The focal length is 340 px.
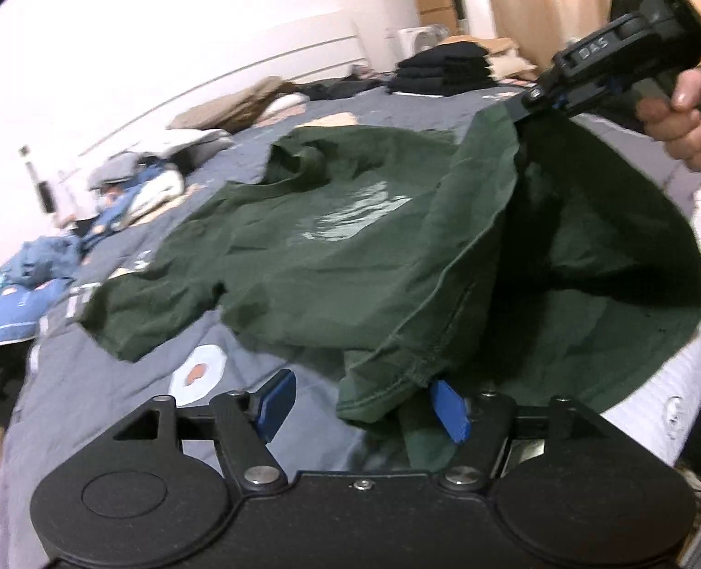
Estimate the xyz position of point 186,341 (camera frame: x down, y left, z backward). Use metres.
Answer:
(0.060, 0.175, -0.330)

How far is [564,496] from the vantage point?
46mm

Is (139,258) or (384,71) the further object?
(384,71)

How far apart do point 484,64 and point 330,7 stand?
1270mm

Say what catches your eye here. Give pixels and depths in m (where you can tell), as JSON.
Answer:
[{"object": "green shirt", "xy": [318, 257]}, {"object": "bed", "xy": [139, 366], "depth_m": 0.320}]

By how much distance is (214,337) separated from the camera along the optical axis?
321mm

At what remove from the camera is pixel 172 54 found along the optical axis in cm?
128.7

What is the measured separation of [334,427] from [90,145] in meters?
1.925

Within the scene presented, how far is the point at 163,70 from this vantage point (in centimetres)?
130.3

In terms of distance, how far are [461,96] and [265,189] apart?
733 millimetres

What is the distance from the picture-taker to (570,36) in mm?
1041

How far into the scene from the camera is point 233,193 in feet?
1.844

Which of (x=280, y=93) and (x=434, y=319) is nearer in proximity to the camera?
(x=434, y=319)

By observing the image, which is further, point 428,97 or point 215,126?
point 215,126

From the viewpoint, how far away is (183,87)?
1.395 m

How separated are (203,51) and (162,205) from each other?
1163 mm

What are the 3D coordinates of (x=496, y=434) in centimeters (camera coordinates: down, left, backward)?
(3.8, -3.6, -7.4)

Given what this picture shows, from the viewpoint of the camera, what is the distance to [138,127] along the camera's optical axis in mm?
1364
